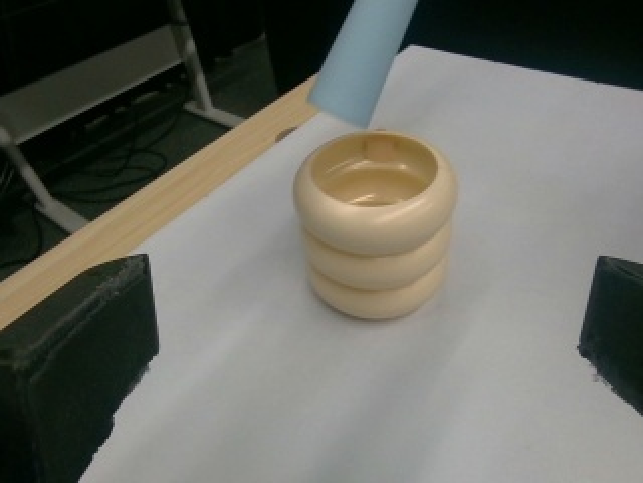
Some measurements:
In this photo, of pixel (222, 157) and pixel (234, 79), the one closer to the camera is pixel (222, 157).
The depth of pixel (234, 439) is 26.0 centimeters.
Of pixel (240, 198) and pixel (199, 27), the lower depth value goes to pixel (240, 198).
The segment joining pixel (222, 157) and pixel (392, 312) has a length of 30.7 centimeters.
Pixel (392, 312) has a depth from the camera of 29.4 centimeters.
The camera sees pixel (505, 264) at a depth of 33.2 centimeters.
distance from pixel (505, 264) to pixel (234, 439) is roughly 22.9 centimeters
